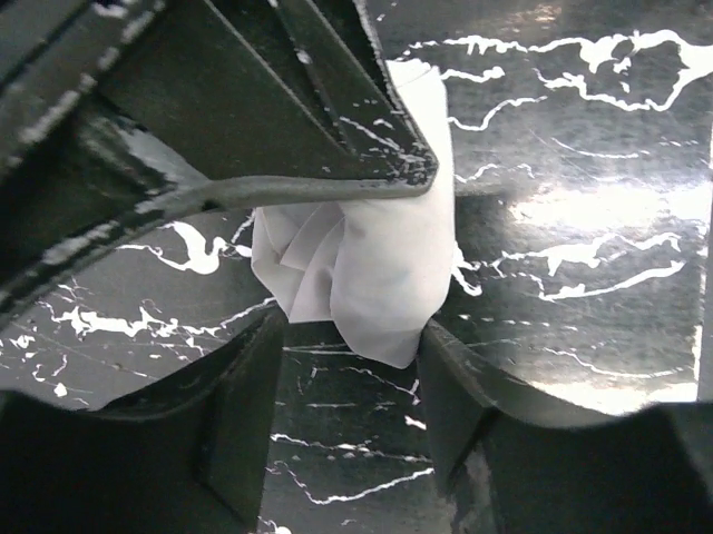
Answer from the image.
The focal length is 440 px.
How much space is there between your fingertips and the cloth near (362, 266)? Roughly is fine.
Around 0.03 meters.
